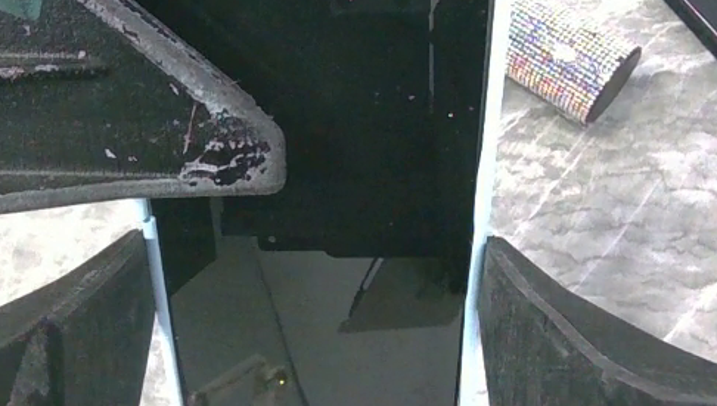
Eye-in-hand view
Report the depth value at pixel (673, 266). A rough figure will do.
27 cm
Depth to pixel (345, 285), please. A rough figure will do.
14 cm
I want the one farther from the camera, pixel (399, 188) or pixel (75, 369).
Pixel (399, 188)
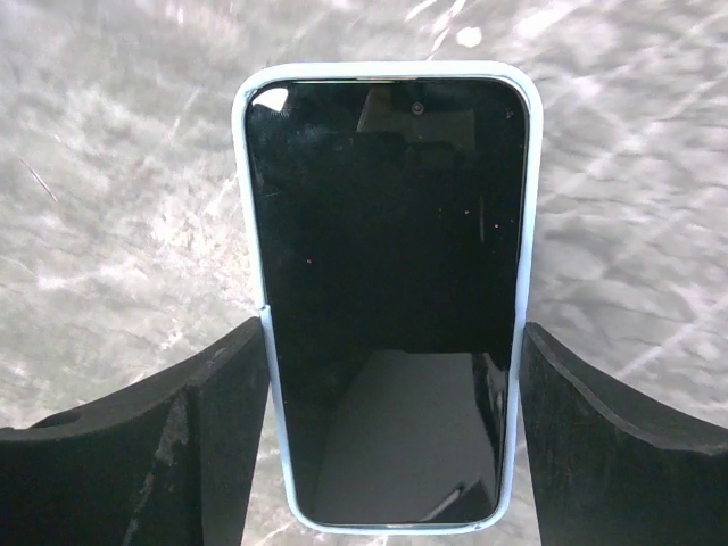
Report the depth value at pixel (115, 65). A rough figure will do.
19 cm
Depth to pixel (175, 312), please. A rough figure will do.
20 cm
I want the one farther from the camera, pixel (488, 405) or pixel (644, 279).
Pixel (644, 279)
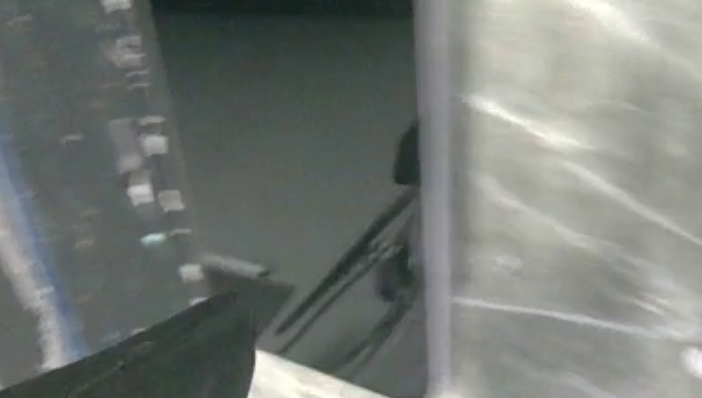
Report the depth value at pixel (620, 198). A rough figure will do.
14 cm
Depth to pixel (10, 345), please. A rough figure will do.
30 cm
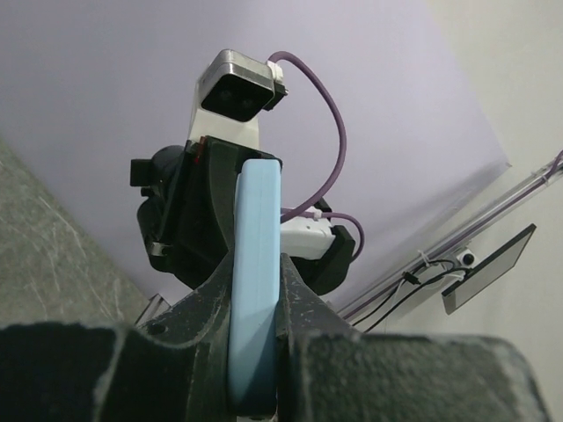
Report the depth value at pixel (492, 61). A rough figure will do.
89 cm
Depth to pixel (288, 66), please. A rough figure will do.
81 cm
